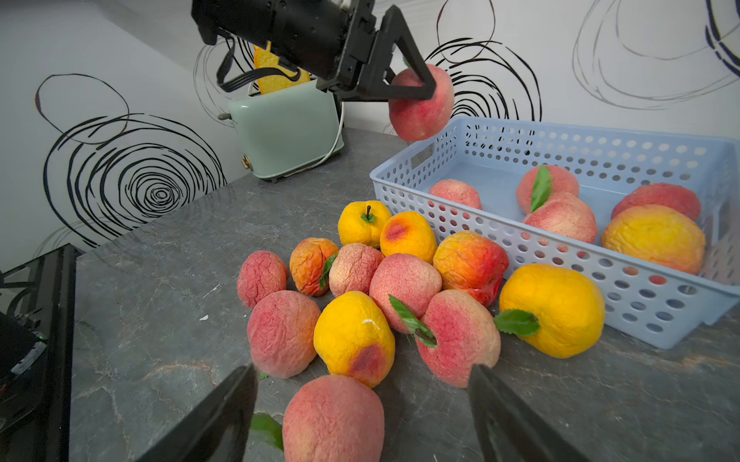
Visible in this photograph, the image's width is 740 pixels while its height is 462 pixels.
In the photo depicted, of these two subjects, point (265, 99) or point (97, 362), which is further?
point (265, 99)

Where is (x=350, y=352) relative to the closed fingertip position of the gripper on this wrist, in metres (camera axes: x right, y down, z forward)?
(-0.010, 0.037, 0.101)

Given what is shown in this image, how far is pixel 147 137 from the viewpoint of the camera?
1.878 ft

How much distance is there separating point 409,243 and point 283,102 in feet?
1.377

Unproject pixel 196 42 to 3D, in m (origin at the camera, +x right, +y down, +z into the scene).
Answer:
(-0.374, -0.394, 0.583)

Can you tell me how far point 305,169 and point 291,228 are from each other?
214 mm

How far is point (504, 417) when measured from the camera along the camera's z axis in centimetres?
7.3

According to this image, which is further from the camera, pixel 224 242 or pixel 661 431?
pixel 224 242

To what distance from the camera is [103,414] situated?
0.839 feet

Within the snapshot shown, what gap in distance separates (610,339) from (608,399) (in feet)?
0.179

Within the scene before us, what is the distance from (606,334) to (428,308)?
0.169 m

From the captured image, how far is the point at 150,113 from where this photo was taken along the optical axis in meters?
0.565

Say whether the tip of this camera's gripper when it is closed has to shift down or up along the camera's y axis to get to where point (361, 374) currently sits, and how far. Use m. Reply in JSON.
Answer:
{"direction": "down", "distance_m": 0.055}

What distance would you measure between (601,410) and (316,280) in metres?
0.266

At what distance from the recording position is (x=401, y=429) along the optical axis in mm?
205

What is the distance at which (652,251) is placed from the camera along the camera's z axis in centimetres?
23.2

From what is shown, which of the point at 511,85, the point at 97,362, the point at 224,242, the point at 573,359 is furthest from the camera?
the point at 511,85

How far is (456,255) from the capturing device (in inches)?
9.80

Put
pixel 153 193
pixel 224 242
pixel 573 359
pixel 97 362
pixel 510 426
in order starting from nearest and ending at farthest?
pixel 510 426 < pixel 573 359 < pixel 97 362 < pixel 224 242 < pixel 153 193

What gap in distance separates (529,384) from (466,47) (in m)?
0.572

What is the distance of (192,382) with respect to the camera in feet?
0.872

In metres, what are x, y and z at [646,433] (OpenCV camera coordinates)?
(0.199, 0.133, 0.181)

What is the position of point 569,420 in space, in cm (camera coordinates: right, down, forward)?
(15.5, 13.4, 19.3)

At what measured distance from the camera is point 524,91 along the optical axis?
494 millimetres

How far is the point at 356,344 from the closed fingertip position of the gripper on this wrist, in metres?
0.108

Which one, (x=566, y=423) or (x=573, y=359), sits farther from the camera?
(x=573, y=359)

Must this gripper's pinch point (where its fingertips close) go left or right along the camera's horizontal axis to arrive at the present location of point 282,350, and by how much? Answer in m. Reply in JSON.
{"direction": "left", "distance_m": 0.067}
